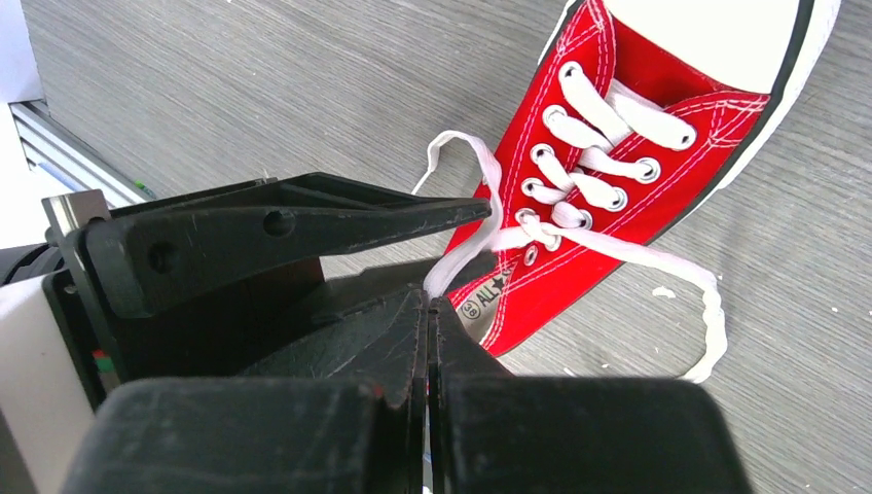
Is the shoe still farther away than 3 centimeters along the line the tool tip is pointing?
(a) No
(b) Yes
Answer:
b
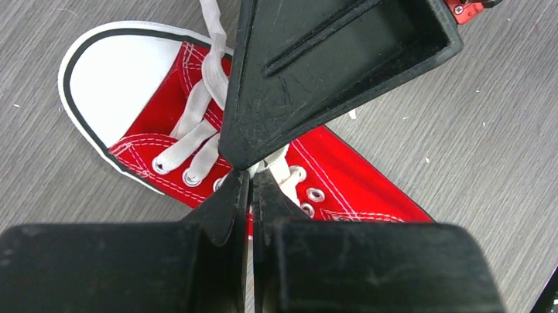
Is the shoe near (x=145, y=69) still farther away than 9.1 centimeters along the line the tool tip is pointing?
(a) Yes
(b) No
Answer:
b
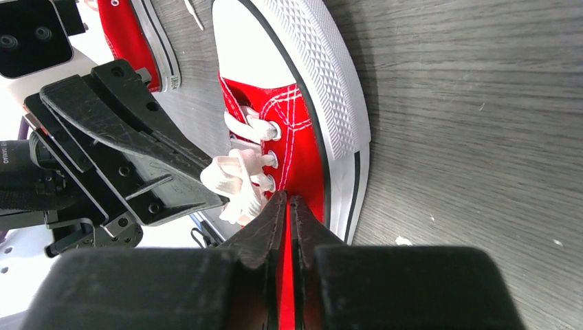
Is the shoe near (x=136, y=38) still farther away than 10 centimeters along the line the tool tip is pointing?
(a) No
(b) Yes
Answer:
b
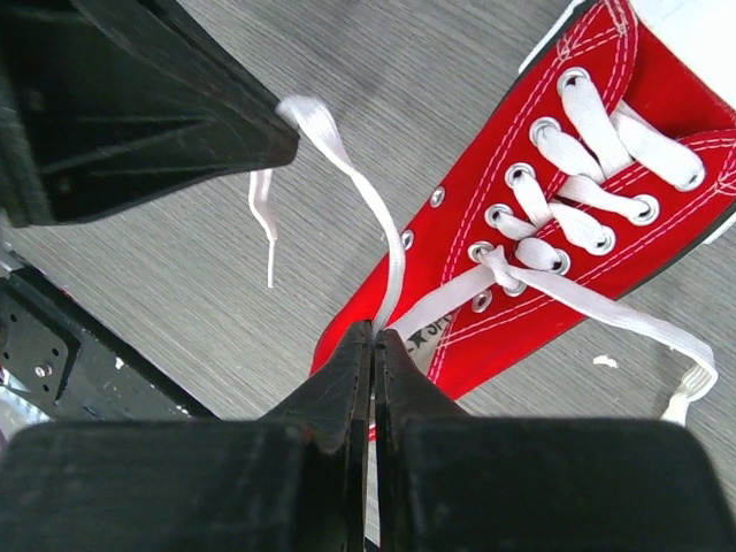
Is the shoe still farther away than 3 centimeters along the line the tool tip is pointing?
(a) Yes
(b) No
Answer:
a
